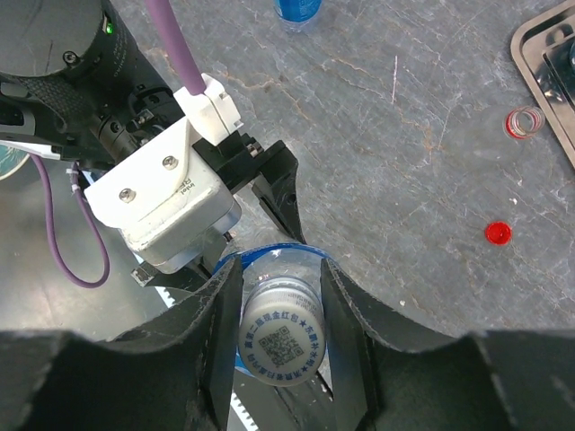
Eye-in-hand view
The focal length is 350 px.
<question>Which edge of the image, right or left, should be trimmed inward to remove the white cap seen at x=282, y=336 while keeping the red cap seen at x=498, y=233?</question>
<answer>Left</answer>
<question>If objects in the photo were listed from top to bottom, which of the red cap seen at x=498, y=233 or the bottle seen at x=298, y=13 would come earlier?</question>
<answer>The bottle</answer>
<question>Suppose scene points in front of the lens get negative z values. Which object's z is the maximum of the two, the white cap seen at x=282, y=336 or the bottle seen at x=298, y=13?</question>
<answer>The white cap</answer>
<question>If this image were rotated 180 degrees, on which side of the red cap seen at x=498, y=233 would the bottle seen at x=298, y=13 be, left or right?</question>
<answer>Right</answer>
<question>Trimming the picture strip by strip from its top, does the bottle seen at x=298, y=13 survive longer than the red cap seen at x=498, y=233?</question>
<answer>No</answer>
<question>Suppose one were moved onto the camera's line of sight to the other, both keeping their distances. Which of the white cap seen at x=282, y=336 or the bottle seen at x=298, y=13 would do the blocking?</question>
<answer>The white cap</answer>
